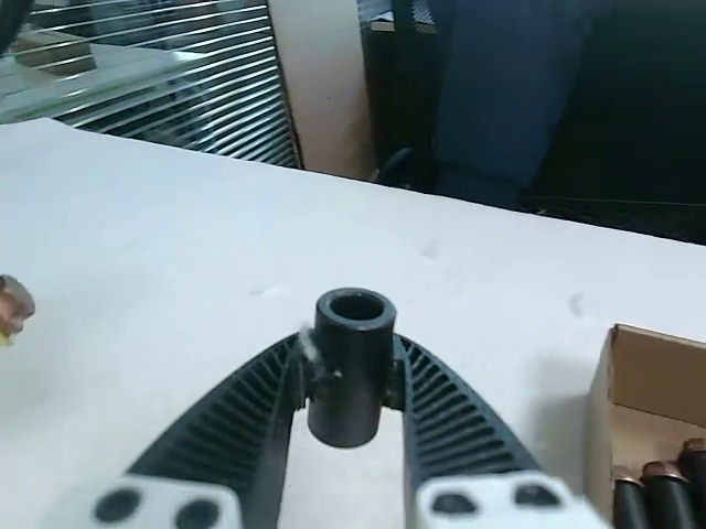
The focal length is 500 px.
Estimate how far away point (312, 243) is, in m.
0.436
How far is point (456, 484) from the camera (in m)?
0.078
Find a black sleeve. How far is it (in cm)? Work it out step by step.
Pixel: (351, 375)
Edge pixels: (339, 448), (349, 288)
Apparent size = √((349 − 339)² + (448 − 288)²) = 160 px
True size ≈ 4.1 cm
Depth = focal length × true size / apparent size = 500 × 4.1 / 160 = 12.8 cm
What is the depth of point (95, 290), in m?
0.368
